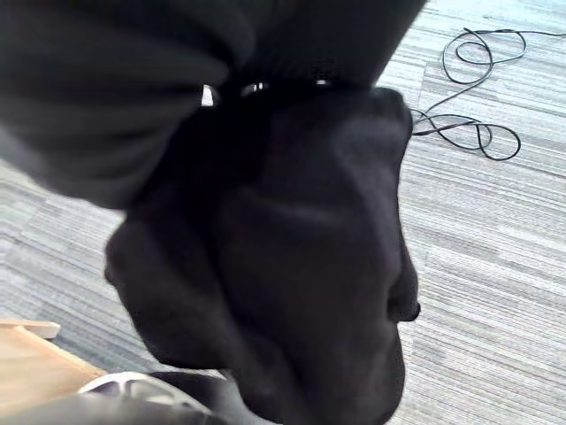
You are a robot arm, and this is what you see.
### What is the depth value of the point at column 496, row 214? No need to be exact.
around 0.73 metres

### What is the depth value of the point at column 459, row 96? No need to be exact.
around 0.88 metres

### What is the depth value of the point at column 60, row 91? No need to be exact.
around 0.07 metres

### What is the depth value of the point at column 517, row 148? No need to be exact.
around 0.79 metres

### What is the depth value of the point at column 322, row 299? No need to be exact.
around 0.09 metres

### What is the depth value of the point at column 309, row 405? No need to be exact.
around 0.11 metres

